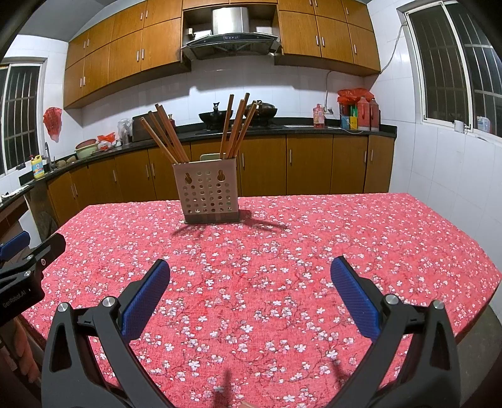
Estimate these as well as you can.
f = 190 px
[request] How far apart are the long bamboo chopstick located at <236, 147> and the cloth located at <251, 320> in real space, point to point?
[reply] Straight line: 29.7 centimeters.
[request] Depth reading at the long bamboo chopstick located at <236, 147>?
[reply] It's roughly 36.2 centimeters from the lens.
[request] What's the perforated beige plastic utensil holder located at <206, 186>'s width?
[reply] 12.8 centimeters
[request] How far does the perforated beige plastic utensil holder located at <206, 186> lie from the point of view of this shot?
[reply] It's 39.4 centimeters away.
